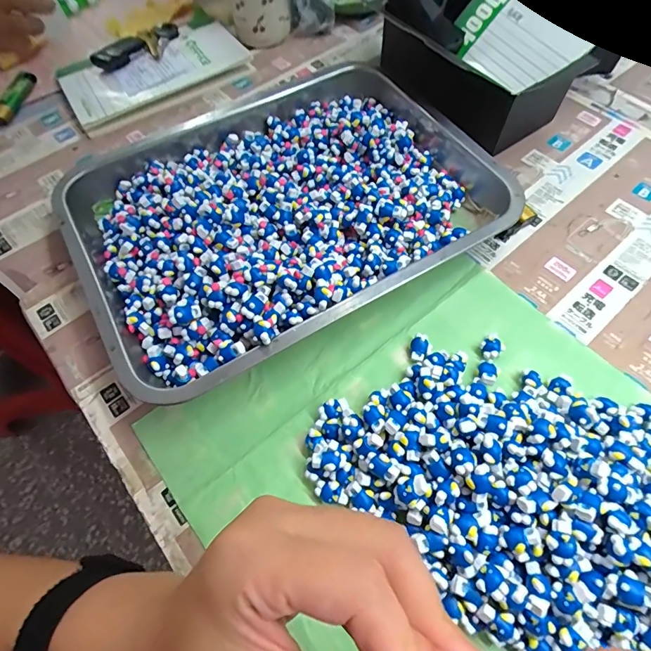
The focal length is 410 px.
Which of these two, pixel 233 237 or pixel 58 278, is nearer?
pixel 233 237

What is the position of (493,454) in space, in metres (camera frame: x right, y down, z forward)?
(0.100, 0.077, 0.244)

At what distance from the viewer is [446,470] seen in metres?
0.251

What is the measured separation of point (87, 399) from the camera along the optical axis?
316mm

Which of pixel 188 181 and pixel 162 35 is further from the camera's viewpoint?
pixel 162 35

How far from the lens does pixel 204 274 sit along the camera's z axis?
0.311 m

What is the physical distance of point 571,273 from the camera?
1.155 feet

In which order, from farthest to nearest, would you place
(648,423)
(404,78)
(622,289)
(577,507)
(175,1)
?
(175,1) > (404,78) > (622,289) > (648,423) > (577,507)

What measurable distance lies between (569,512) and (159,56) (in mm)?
562

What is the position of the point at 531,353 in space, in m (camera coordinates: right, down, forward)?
(0.159, 0.021, 0.317)

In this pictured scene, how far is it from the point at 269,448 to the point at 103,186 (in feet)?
0.958

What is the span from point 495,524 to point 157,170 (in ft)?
1.289

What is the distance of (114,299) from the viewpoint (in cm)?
32.7

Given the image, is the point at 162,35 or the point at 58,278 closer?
the point at 58,278

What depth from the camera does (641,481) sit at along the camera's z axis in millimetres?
257

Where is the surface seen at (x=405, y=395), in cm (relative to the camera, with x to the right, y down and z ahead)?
(5.6, 4.9, 28.9)

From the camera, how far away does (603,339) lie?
1.056 feet

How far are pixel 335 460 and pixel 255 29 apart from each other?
47.4 cm

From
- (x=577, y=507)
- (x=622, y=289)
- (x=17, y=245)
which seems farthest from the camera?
(x=17, y=245)

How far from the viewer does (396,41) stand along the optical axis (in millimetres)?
438

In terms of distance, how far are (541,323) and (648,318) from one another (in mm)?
85

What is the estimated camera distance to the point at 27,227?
38.4cm

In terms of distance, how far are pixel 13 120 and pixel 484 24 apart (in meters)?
0.526
